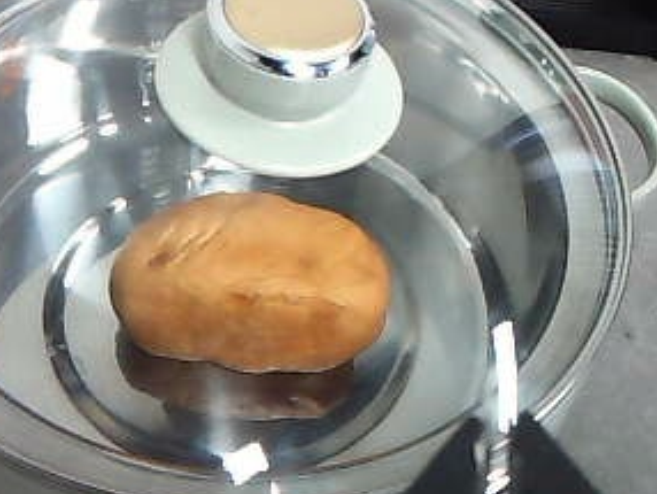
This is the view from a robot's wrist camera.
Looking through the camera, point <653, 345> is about 48.2 cm away.
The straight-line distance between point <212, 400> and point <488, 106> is 15.1 cm.
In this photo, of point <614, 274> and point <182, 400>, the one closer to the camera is point <614, 274>.
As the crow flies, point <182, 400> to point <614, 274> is 16.6 cm.
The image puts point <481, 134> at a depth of 40.9 cm.
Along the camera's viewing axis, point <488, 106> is 40.0 cm out.
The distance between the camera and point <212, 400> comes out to 39.8 cm.
